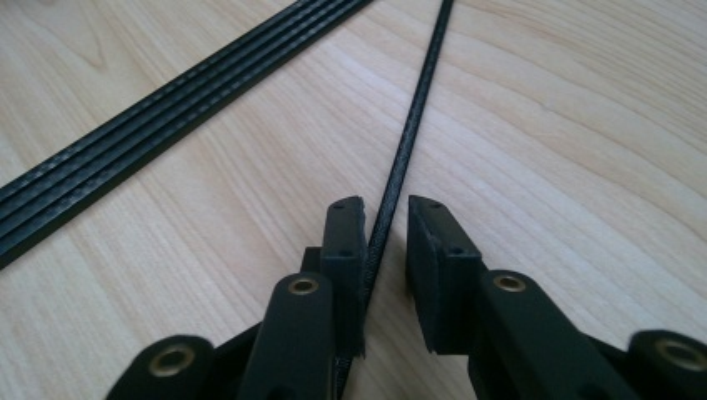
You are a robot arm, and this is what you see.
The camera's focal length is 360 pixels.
The distance between the lens and the surface at x=49, y=105 is 0.137 m.
Seen from the camera, the surface at x=290, y=155 lies at a depth of 0.126 m.
Of the surface at x=422, y=359 and the surface at x=451, y=272, the one with the larger depth is the surface at x=422, y=359.
The z-distance from the camera to the surface at x=47, y=252 is 0.116 m.
The camera sees the surface at x=589, y=224 at a depth of 0.113 m.
